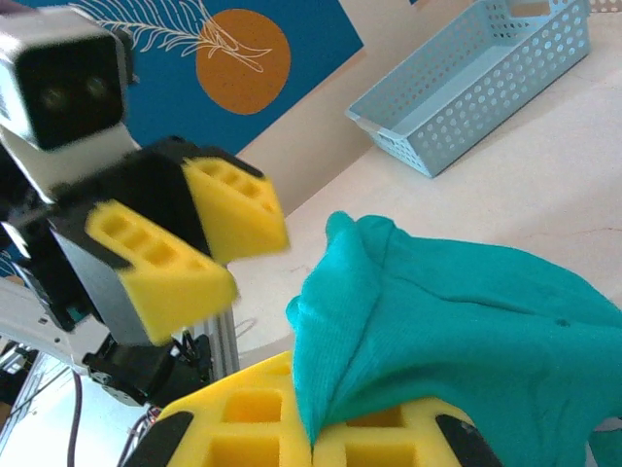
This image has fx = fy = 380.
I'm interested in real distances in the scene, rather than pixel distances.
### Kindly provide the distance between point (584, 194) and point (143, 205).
Approx. 395 millimeters.

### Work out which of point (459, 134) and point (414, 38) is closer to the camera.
Point (459, 134).

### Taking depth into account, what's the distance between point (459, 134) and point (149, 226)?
Approx. 450 millimeters.

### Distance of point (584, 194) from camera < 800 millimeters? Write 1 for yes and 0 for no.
1

